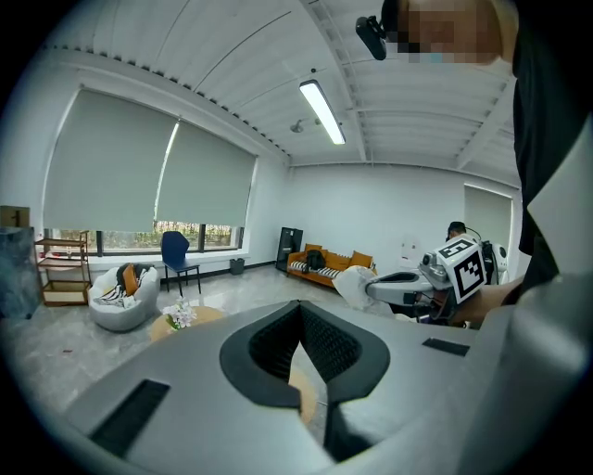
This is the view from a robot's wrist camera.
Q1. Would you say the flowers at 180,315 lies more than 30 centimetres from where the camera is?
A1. yes

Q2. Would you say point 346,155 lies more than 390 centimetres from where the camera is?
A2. no

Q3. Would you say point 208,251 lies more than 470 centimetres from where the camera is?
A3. no

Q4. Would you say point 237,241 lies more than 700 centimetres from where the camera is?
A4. no

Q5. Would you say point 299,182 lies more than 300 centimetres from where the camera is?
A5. yes

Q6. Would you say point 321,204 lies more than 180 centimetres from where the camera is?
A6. yes

